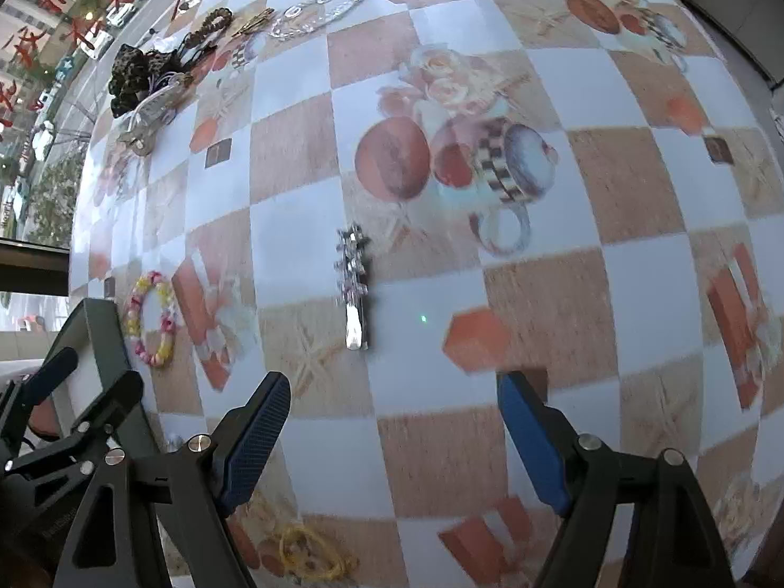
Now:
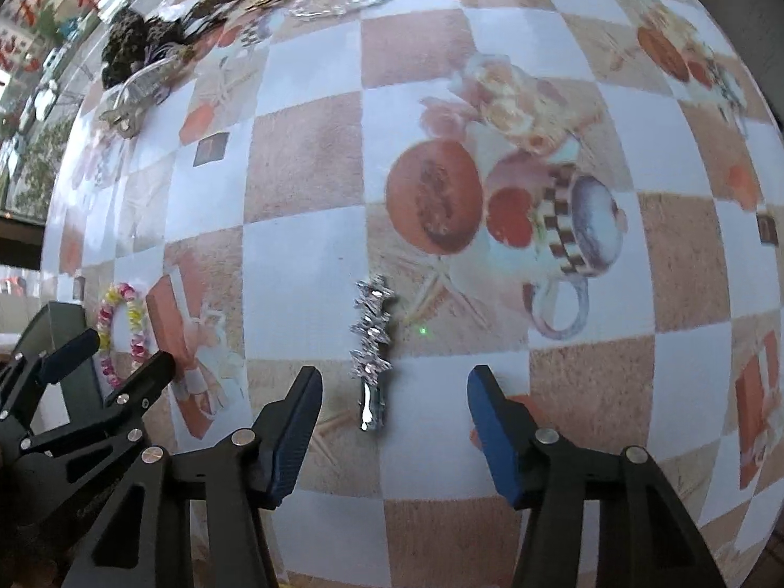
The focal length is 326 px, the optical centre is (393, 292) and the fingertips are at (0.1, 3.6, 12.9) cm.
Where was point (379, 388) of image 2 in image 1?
[361, 311]
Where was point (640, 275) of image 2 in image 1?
[577, 197]
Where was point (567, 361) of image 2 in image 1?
[518, 276]
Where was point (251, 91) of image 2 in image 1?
[245, 103]
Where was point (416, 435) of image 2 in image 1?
[397, 350]
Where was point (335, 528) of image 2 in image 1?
[338, 455]
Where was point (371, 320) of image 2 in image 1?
[350, 257]
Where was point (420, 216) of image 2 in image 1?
[382, 177]
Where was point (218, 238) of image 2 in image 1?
[230, 219]
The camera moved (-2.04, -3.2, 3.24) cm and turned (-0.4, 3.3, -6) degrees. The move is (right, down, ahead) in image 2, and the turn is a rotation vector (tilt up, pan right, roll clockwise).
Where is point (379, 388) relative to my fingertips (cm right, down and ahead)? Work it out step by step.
Same point in image 1: (361, 311)
Lens distortion: small
Without the rotation = (361, 311) rotated by (0.4, -3.3, 6) degrees = (340, 304)
Shift in y = 304 - 388 = -84 px
Pixels from centre = 304 - 292 = 12 px
Depth = (focal length · move down - pixels from centre · move ahead) / shift = (326 · (-3.2) - 12 · 3.24) / (-84) = (-1043.2 - 38.88) / (-84) = -1082.08 / (-84) = 12.9 cm
Right of the camera = (x - centre x) · depth / focal length = (379 - 393) · 12.9 / 326 = -0.6 cm
Down from the camera = (y - centre y) · depth / focal length = (388 - 292) · 12.9 / 326 = 3.8 cm
From the fingertips = (right, down, depth) - fingertips = (-0.6, 3.8, 12.9) - (0.1, 3.6, 12.9) = (-0.7, 0.2, 0.0) cm
Is that point where the fingertips would close? yes
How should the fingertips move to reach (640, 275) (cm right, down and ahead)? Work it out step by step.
Same point in image 1: (577, 197)
Lens distortion: too large to triangulate
Depth by eye ≈ 11.5 cm
Right of the camera ≈ 11.0 cm
Down from the camera ≈ -0.7 cm
From the fingertips = (right, down, depth) - fingertips = (11.0, -0.7, 11.5) - (0.1, 3.6, 12.9) = (10.9, -4.3, -1.4) cm
Is that point where the fingertips would close? no
